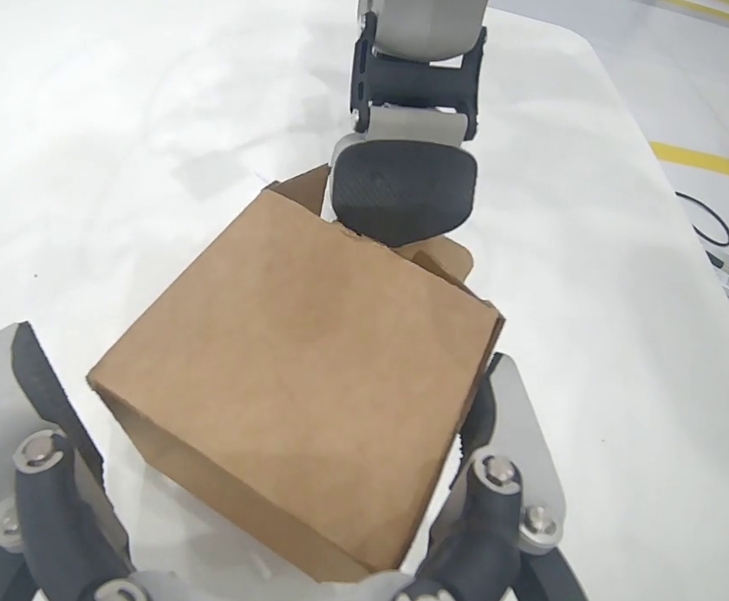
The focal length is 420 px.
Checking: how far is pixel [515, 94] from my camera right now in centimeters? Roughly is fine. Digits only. 39
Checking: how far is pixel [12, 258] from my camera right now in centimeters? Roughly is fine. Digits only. 18
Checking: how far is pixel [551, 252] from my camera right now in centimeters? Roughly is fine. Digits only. 28
